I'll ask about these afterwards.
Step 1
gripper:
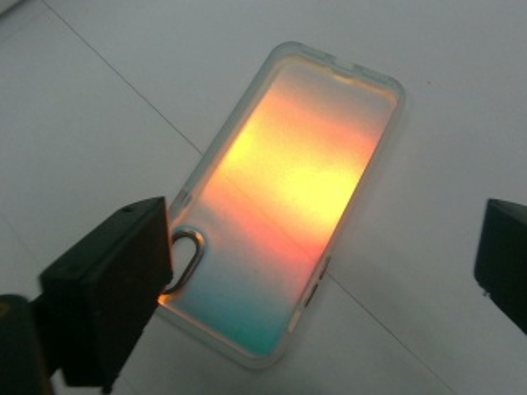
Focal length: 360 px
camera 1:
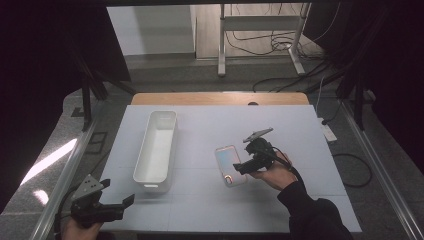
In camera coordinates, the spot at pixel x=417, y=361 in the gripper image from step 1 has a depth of 14 centimeters.
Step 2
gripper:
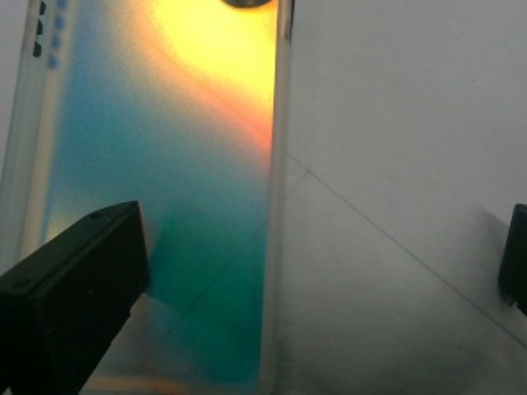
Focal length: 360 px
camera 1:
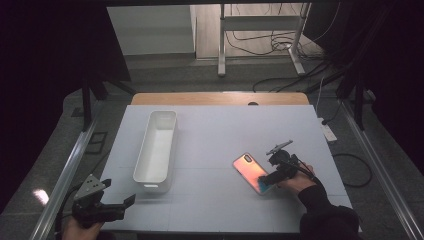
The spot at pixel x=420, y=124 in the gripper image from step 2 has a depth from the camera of 10 centimeters.
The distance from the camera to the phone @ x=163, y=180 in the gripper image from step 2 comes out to 10 centimeters.
